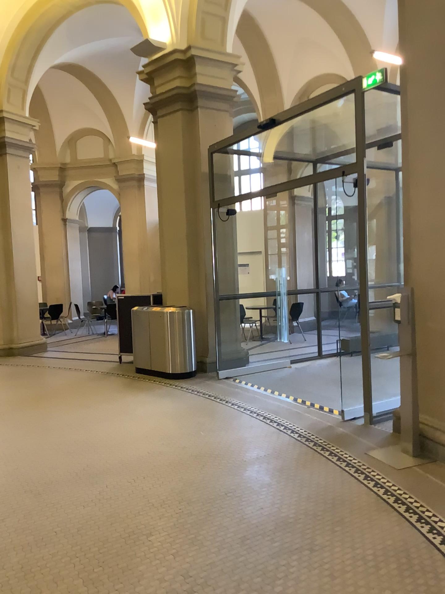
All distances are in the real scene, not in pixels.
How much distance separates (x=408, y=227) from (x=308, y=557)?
8.58ft

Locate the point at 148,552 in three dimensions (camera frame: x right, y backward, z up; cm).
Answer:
(-40, -267, -142)

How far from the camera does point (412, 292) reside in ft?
12.8

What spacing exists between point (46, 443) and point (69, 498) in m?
1.20

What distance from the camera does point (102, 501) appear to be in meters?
3.28

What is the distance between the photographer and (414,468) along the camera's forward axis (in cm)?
361

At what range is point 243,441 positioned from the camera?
4.32 meters

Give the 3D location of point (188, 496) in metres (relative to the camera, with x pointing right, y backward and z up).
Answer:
(-0.23, -3.30, -1.38)

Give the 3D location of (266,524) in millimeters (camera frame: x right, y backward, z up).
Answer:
(266, -2906, -1378)

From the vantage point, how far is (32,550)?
275cm

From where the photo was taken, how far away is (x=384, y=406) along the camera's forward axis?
15.5 ft

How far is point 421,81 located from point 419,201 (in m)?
0.94

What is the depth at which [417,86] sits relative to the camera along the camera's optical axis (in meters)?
3.90

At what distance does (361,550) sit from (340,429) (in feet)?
6.17

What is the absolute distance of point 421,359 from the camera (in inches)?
149

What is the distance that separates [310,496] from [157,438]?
5.49 ft

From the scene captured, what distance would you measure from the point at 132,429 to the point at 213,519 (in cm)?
190

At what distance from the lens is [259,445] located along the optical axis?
165 inches
